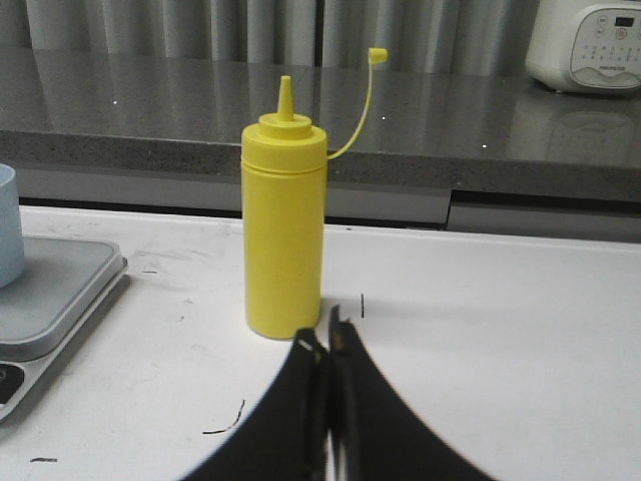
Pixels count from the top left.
Prompt: In this picture, how far from the camera is the spot at pixel 135,435, in cm? No need to be exact.
Response: 31 cm

Prompt: Do you see a bottle anywhere? (Y/N)
Response: Y

Prompt: Where in the image do you see the white appliance, and how far from the camera (in cm)?
Response: 591,45, 80 cm

